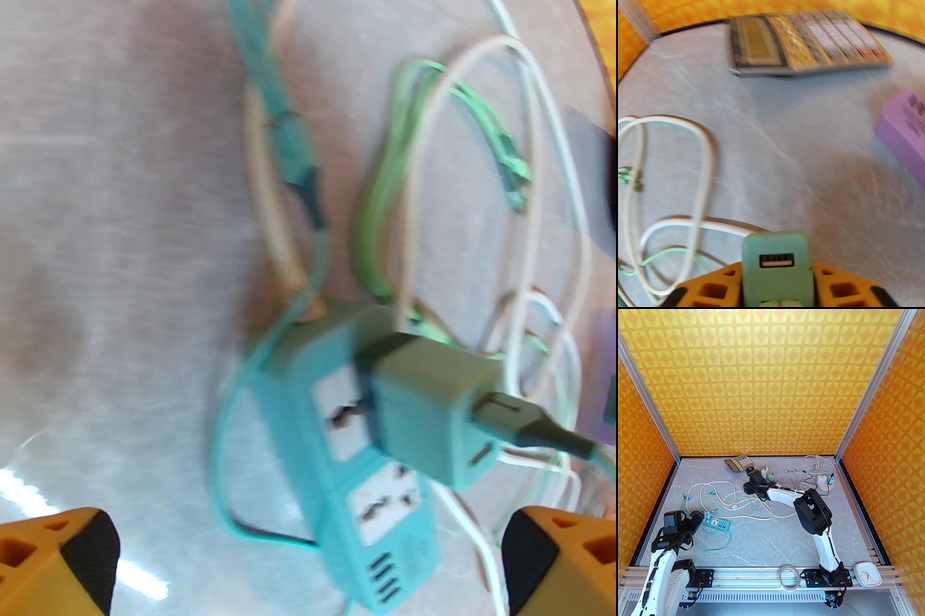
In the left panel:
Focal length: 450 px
The spot at (149, 492) or the grey-green plug at (433, 399), which one's closer?
=> the grey-green plug at (433, 399)
What's the camera depth reading for the teal socket strip at (287, 387)?
=> 14.1 cm
How far does the camera sit from the spot at (575, 167)?
=> 31.6 cm
Which of the spot at (586, 479) and the spot at (250, 206) is the camera farther from?
=> the spot at (586, 479)
Camera distance of the spot at (358, 476)?
=> 15.9 cm
Say the depth of the spot at (599, 543).
=> 6.6 cm
